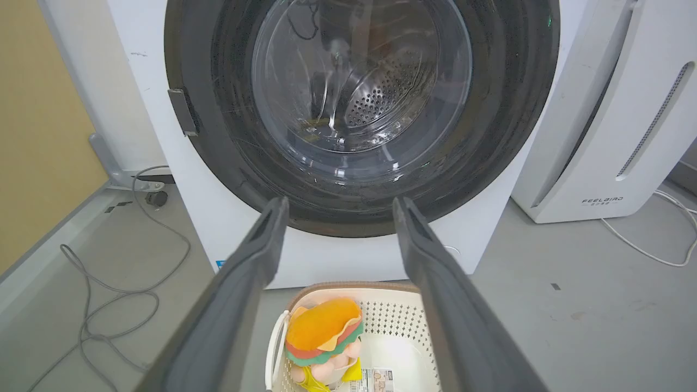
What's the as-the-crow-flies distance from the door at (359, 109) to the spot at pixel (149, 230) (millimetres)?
around 806 millimetres
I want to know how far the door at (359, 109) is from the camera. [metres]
around 0.440 metres
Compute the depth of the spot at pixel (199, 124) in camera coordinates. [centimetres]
around 35.2 centimetres
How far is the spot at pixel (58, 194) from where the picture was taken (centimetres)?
around 74.7 centimetres
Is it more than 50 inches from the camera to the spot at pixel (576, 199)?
no
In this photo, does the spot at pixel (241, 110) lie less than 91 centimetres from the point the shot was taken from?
yes
